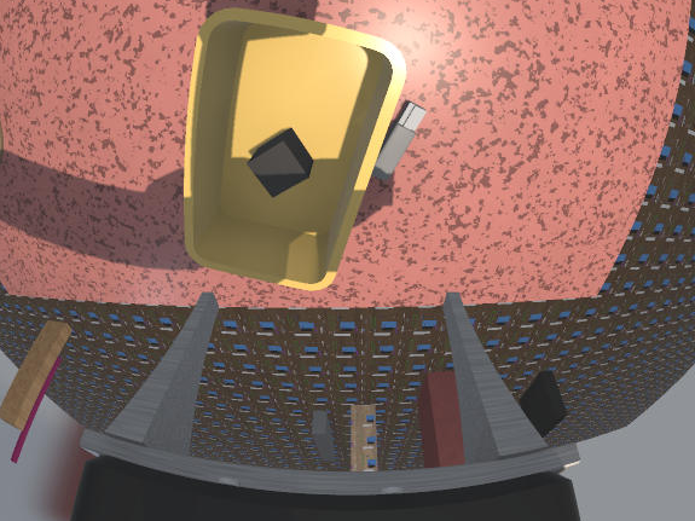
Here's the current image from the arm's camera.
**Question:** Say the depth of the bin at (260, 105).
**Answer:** It's 18.5 centimeters away.

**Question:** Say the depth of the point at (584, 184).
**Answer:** It's 21.2 centimeters away.

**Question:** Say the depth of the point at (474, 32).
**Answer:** It's 15.4 centimeters away.

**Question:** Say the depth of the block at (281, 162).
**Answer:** It's 18.2 centimeters away.

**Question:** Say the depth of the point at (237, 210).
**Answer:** It's 23.4 centimeters away.

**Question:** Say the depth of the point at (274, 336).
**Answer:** It's 180.8 centimeters away.

